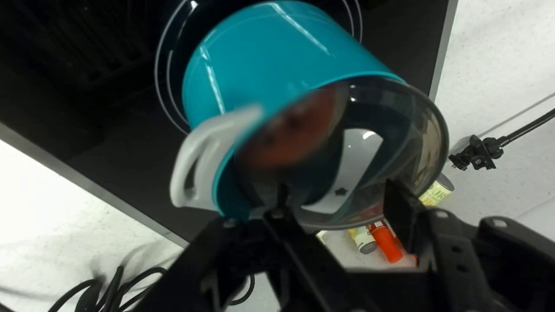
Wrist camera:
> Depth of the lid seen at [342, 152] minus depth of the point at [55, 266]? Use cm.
approx. -13.7 cm
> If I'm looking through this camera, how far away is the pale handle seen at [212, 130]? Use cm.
approx. 11.5 cm
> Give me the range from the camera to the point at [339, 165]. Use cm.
approx. 15.1 cm
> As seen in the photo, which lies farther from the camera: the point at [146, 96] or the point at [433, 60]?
the point at [433, 60]
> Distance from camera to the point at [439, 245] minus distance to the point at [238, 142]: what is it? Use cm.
approx. -2.3 cm
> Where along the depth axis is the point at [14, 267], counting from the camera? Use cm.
approx. 26.3 cm
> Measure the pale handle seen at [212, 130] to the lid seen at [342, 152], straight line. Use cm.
approx. 6.3 cm
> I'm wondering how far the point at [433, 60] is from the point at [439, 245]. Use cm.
approx. 23.3 cm
